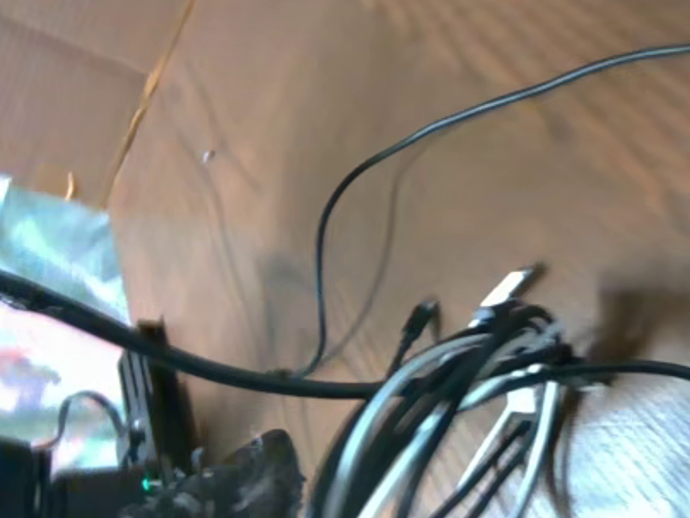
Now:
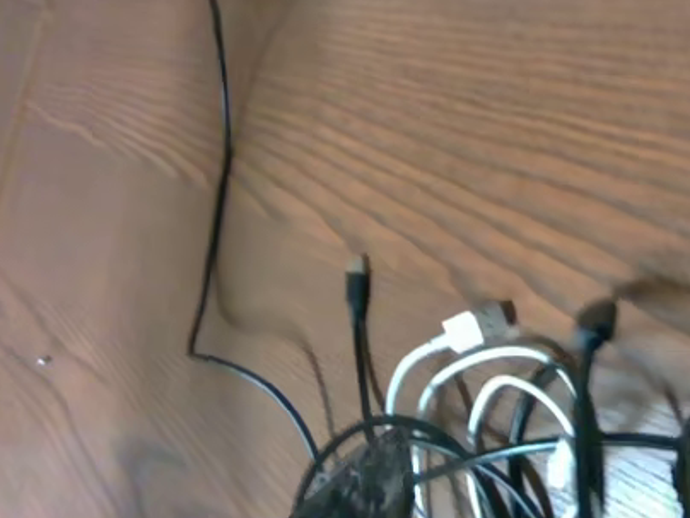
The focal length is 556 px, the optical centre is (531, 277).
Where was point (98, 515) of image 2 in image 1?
[229, 310]
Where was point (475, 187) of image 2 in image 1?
out of view
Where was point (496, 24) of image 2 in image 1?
out of view
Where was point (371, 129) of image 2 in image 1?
[610, 5]
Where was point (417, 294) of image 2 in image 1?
[613, 205]
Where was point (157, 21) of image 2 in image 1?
out of view
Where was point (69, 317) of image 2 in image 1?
[238, 120]
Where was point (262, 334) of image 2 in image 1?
[425, 193]
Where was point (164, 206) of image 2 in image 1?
[354, 34]
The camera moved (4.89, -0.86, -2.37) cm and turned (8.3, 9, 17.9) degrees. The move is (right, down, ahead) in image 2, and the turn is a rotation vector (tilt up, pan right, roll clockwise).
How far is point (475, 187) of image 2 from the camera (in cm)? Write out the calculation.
Match in image 1: out of view, so can't triangulate
Estimated depth ~ 26.5 cm
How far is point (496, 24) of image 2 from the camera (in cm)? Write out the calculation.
Match in image 1: out of view, so can't triangulate
Estimated depth ~ 27.0 cm
